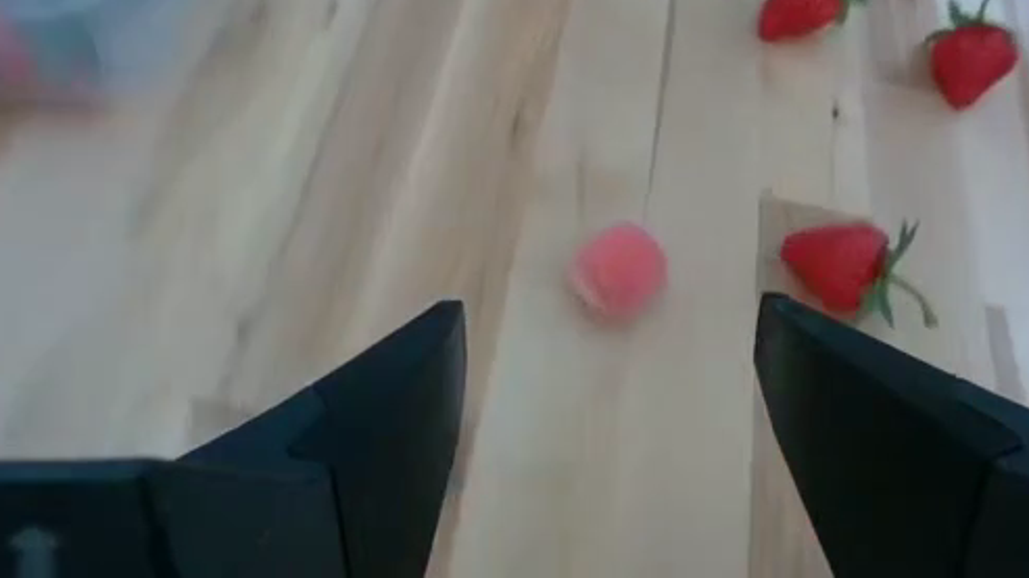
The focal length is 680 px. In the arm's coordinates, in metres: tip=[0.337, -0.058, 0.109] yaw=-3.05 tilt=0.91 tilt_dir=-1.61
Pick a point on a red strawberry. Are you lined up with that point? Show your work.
Red strawberry: pixel (971, 49)
Spot straight below the gripper: (515, 465)
Offset right in the picture ≈ 0.186 m
Offset up in the picture ≈ 0.168 m
Picture right, in the arm's axes = (cos(yaw), sin(yaw)) = (cos(-3.05), sin(-3.05)) = (-0.996, -0.091)
Picture up, in the arm's axes = (-sin(yaw), cos(yaw)) = (0.091, -0.996)
Move = offset right × picture right + offset up × picture up = 0.186 × (-0.996, -0.091) + 0.168 × (0.091, -0.996) = (-0.170, -0.184) m
New position = tip + move = (0.337, -0.058) + (-0.170, -0.184) = (0.167, -0.242) m
Distance to move = √((-0.170)² + (-0.184)²) = 0.251 m
Lined up (within 0.02 m)? 0.251 ≥ 0.02, so no
